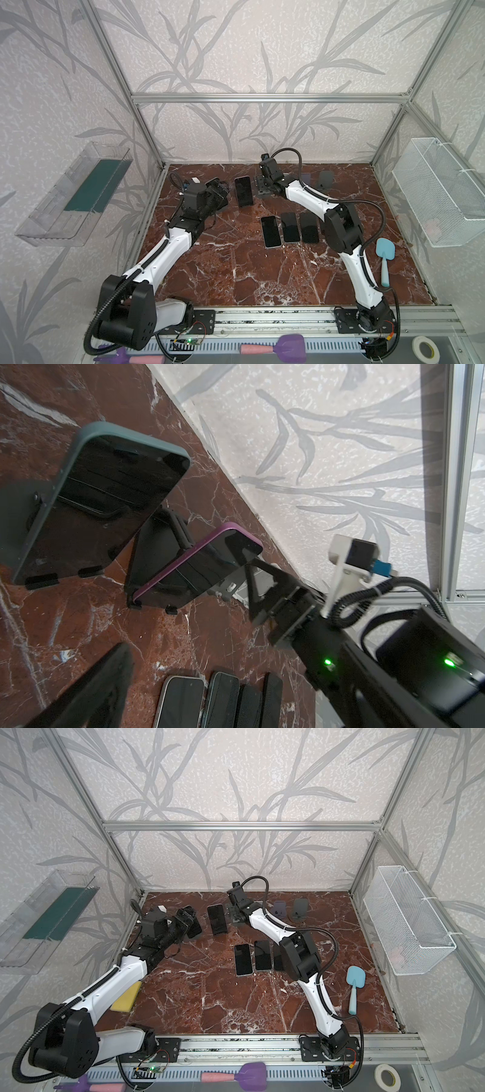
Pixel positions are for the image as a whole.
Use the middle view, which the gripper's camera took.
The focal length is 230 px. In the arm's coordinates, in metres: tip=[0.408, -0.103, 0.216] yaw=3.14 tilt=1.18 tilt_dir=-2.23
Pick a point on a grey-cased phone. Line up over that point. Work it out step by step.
Grey-cased phone: at (106, 505)
Spot straight below the gripper: (38, 637)
Offset right in the image ~ -0.021 m (measured parallel to the ground, though from here the point appears right of the landing spot)
Offset up in the image ~ 0.079 m
Image right, in the arm's axes = (cos(yaw), sin(yaw)) = (cos(3.14), sin(3.14)) = (-1.000, 0.002)
Image up, in the arm's axes = (-sin(yaw), cos(yaw)) = (-0.002, -1.000)
Move = offset right * image right + offset up * image up = -0.021 * (-1.000, 0.002) + 0.079 * (-0.002, -1.000) = (0.021, -0.079) m
Goal = tip + move = (0.408, -0.103) + (0.021, -0.079) = (0.429, -0.182) m
Distance to move = sqrt(0.021**2 + (-0.079)**2) = 0.082 m
Lined up already (within 0.02 m)? 0.082 >= 0.02, so no
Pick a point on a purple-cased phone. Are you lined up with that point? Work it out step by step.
Purple-cased phone: at (202, 561)
Spot straight below the gripper: (38, 637)
Offset right in the image ~ 0.089 m
Offset up in the image ~ 0.065 m
Image right, in the arm's axes = (cos(yaw), sin(yaw)) = (cos(3.14), sin(3.14)) = (-1.000, 0.002)
Image up, in the arm's axes = (-sin(yaw), cos(yaw)) = (-0.002, -1.000)
Move = offset right * image right + offset up * image up = 0.089 * (-1.000, 0.002) + 0.065 * (-0.002, -1.000) = (-0.089, -0.065) m
Goal = tip + move = (0.408, -0.103) + (-0.089, -0.065) = (0.319, -0.168) m
Distance to move = sqrt((-0.089)**2 + (-0.065)**2) = 0.110 m
Lined up (within 0.02 m)? 0.110 >= 0.02, so no
